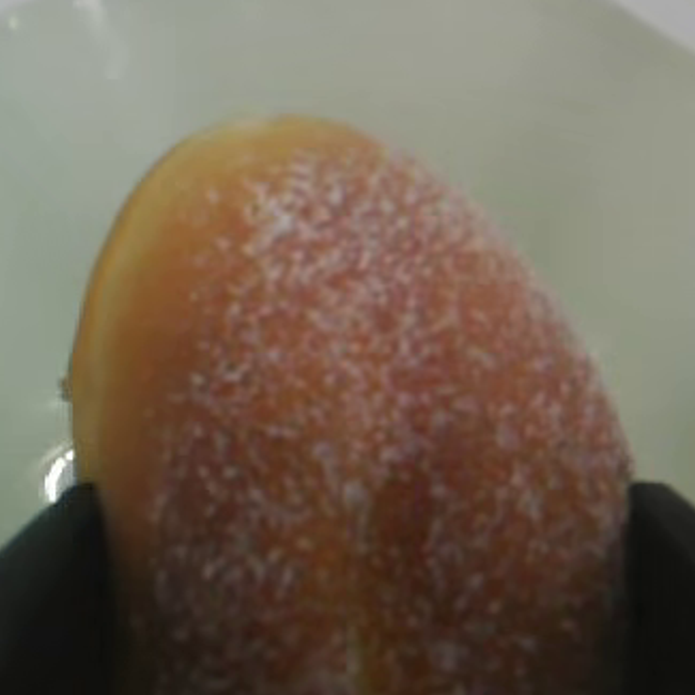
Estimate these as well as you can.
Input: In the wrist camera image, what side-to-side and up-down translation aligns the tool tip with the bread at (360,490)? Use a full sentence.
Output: Before approaching the bread at (360,490), the arm must first move 0.1 cm left and 2.0 cm up.
